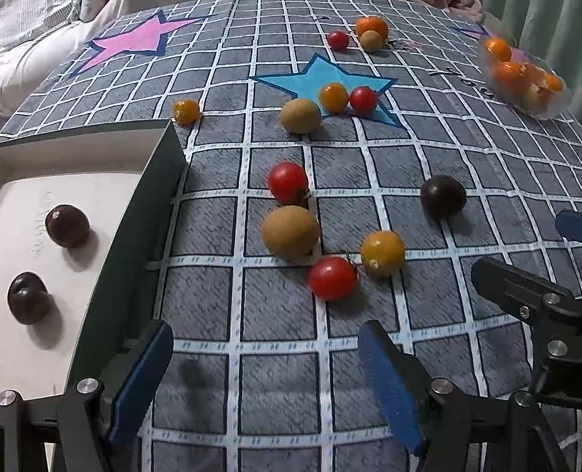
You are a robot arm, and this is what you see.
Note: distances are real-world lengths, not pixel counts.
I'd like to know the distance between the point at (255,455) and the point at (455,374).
9.7 centimetres.
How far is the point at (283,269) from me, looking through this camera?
14.9 centimetres.
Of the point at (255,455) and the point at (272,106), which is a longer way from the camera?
The point at (272,106).
